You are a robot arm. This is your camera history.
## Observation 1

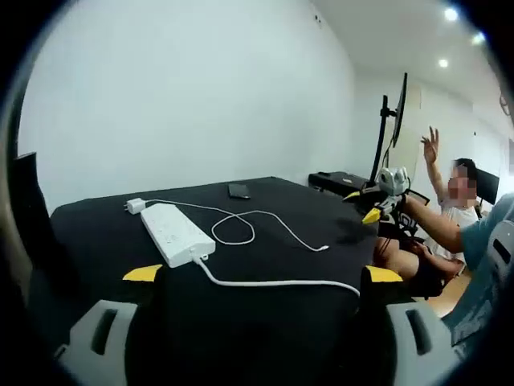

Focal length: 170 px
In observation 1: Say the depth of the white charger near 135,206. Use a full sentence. As far as I can tell, the white charger near 135,206 is 0.374 metres from the camera.
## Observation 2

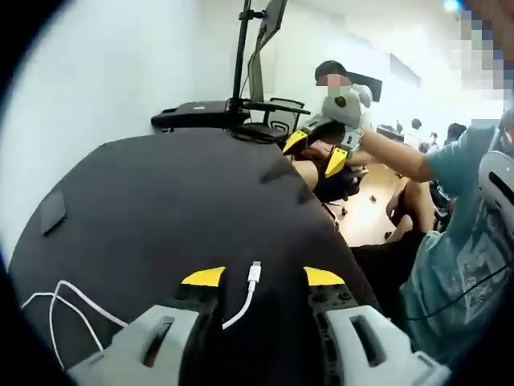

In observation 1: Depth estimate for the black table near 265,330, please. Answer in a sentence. The distance between the camera and the black table near 265,330 comes out to 0.173 metres.
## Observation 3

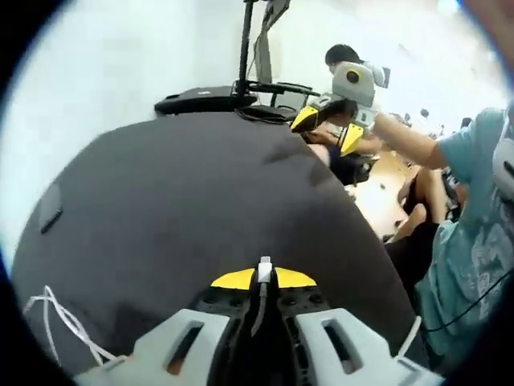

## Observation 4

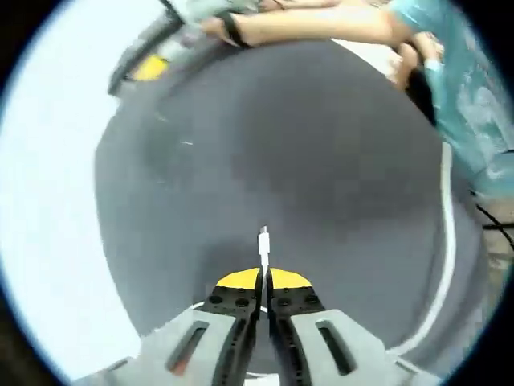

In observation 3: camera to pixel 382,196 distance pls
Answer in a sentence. The distance between the camera and pixel 382,196 comes out to 1.524 metres.
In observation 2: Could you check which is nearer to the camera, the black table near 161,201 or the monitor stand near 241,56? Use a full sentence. Out of the black table near 161,201 and the monitor stand near 241,56, closest to the camera is the black table.
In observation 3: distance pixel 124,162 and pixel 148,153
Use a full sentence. Measured in 3D, the distance from pixel 124,162 to pixel 148,153 is 0.054 metres.
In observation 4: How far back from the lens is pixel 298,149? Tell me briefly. The picture puts pixel 298,149 at a depth of 0.169 metres.
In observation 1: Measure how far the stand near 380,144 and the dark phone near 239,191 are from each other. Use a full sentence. The direct distance between the stand near 380,144 and the dark phone near 239,191 works out to 0.924 metres.
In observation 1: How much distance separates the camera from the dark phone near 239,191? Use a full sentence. In camera coordinates, the dark phone near 239,191 has a depth of 0.717 metres.
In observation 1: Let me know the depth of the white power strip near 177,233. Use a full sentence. The distance between the lens and the white power strip near 177,233 is 0.297 metres.
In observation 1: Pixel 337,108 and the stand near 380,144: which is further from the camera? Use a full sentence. Of pixel 337,108 and the stand near 380,144, the camera is farther from pixel 337,108.
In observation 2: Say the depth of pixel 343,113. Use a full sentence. From where the picture was taken, pixel 343,113 is about 0.245 metres away.
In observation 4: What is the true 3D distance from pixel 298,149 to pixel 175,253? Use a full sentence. The direct distance between pixel 298,149 and pixel 175,253 works out to 0.205 metres.
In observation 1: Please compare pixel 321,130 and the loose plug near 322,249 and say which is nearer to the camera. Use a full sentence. For pixel 321,130 versus the loose plug near 322,249, closer to the camera is the loose plug near 322,249.
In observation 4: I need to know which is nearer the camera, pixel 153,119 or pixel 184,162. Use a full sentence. Of pixel 153,119 and pixel 184,162, nearest the camera position is pixel 184,162.
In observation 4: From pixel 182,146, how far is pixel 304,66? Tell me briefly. The estimated distance from pixel 304,66 to pixel 182,146 is 0.211 metres.
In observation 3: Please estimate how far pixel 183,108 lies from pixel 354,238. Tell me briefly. As the crow flies, pixel 183,108 to pixel 354,238 is 1.158 metres.
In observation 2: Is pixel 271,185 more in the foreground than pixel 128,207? no
